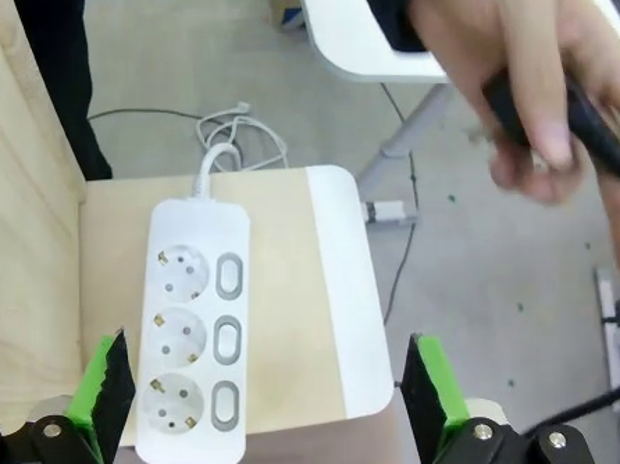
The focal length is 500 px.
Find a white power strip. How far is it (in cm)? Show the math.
Position in the image: (195, 322)
Edges: (142, 328), (246, 331)
Apparent span = √((246 − 142)² + (331 − 328)²) = 104 px
Physical span ≈ 6.6 cm
Distance = focal length × physical span ÷ apparent span = 500 × 6.6 ÷ 104 = 31.7 cm
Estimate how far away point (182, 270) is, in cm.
32.1
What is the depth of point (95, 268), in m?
0.364
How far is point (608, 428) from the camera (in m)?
1.291
